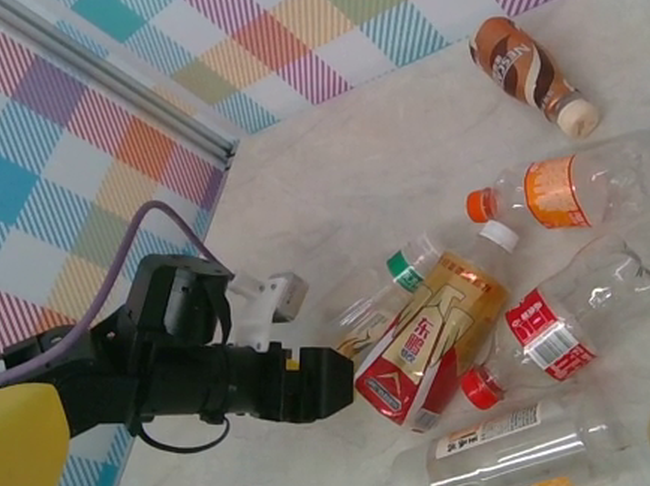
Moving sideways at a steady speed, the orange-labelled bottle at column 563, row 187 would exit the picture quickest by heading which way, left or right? right
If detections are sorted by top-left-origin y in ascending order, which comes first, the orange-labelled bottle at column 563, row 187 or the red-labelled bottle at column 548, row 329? the orange-labelled bottle
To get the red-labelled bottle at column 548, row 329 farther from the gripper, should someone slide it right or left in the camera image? right
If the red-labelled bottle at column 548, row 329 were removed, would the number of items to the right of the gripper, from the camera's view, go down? yes
